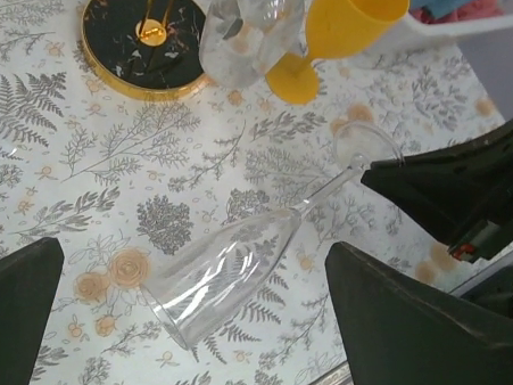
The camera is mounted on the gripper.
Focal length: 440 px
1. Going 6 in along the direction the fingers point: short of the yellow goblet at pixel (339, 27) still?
yep
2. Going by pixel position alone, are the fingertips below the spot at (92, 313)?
Nope.
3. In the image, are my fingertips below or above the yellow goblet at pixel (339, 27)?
The fingertips appear below the yellow goblet at pixel (339, 27) in the image.
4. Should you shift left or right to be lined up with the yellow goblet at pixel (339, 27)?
Should be right.
